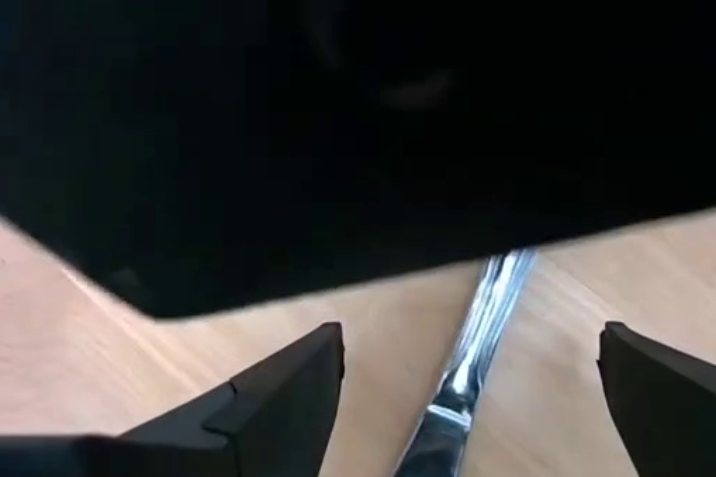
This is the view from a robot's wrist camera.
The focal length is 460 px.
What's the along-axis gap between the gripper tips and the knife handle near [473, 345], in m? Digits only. 0.006
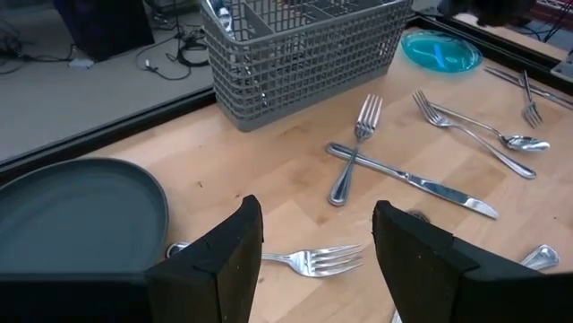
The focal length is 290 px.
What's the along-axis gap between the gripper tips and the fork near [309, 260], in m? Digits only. 0.137
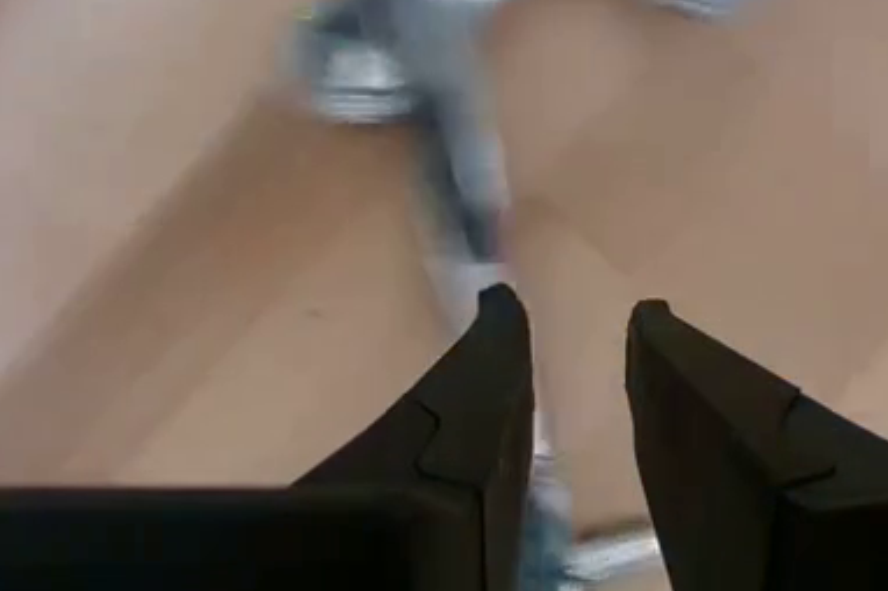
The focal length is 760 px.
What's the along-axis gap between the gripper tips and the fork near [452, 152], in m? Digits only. 0.030
